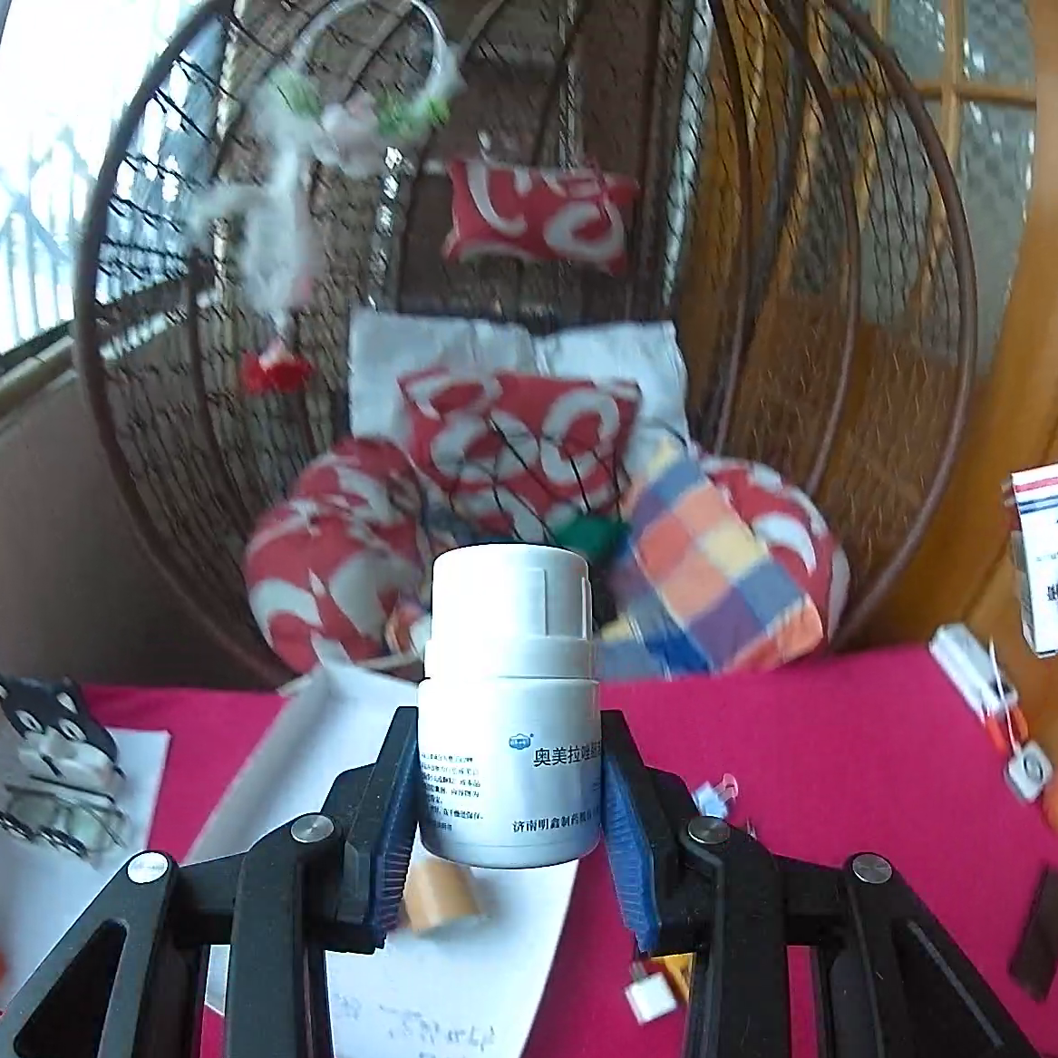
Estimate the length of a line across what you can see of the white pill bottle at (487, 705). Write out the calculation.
Real size ≈ 3.2 cm
Edge pixels: (419, 707), (598, 704)
Size in the image = √((598 − 419)² + (707 − 704)²) = 179 px
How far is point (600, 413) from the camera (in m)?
0.85
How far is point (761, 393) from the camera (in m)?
0.81
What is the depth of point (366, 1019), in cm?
28.3
